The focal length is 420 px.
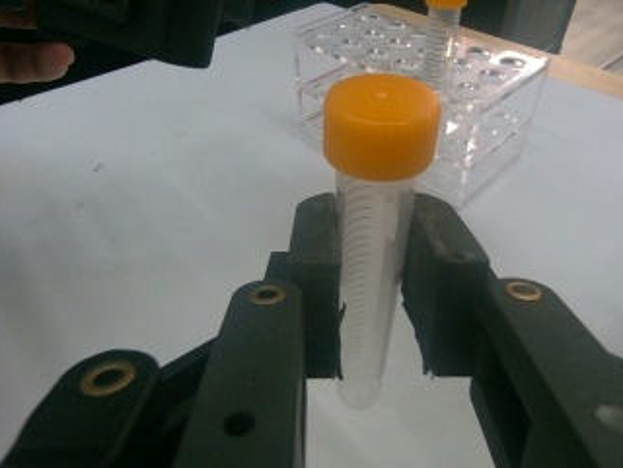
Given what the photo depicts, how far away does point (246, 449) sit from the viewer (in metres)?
0.046

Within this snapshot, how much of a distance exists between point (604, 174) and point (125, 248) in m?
0.321

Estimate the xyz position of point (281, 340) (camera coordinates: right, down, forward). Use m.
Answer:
(-0.004, 0.015, 0.062)

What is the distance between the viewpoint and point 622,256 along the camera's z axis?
0.230 meters

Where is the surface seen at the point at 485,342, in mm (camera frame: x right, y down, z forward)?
(31, 19, 73)

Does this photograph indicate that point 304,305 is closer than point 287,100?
Yes

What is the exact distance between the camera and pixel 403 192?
0.075 m

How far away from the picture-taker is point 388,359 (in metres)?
0.198

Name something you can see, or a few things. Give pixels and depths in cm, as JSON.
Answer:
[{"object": "tube", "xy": [380, 125], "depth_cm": 6.1}]

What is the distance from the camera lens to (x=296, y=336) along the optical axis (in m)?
0.063

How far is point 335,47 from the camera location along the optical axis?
11.19 inches

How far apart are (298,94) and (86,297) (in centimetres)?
20.3

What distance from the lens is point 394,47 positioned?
0.256 meters

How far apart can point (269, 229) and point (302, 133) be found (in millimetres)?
108

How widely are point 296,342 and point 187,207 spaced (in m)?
0.238

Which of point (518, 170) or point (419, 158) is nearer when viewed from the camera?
point (419, 158)

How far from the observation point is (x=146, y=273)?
24.7cm
